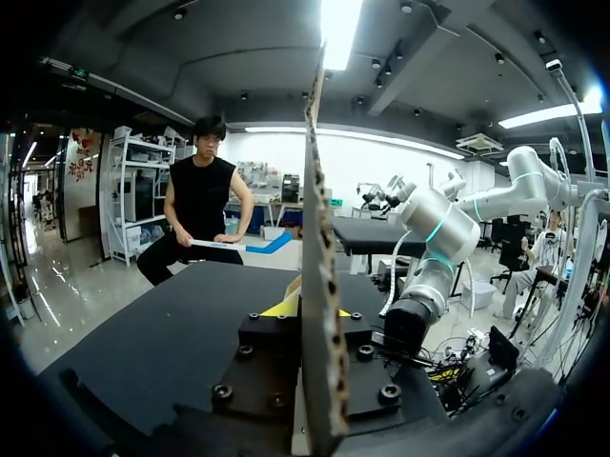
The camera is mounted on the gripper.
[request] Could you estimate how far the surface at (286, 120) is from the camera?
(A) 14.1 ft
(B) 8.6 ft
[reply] A
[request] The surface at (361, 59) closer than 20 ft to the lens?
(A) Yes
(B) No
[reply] A
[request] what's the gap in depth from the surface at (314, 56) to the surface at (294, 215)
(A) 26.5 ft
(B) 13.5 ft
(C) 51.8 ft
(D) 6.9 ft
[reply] D
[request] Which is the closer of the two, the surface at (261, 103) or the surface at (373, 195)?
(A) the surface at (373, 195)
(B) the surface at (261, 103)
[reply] A
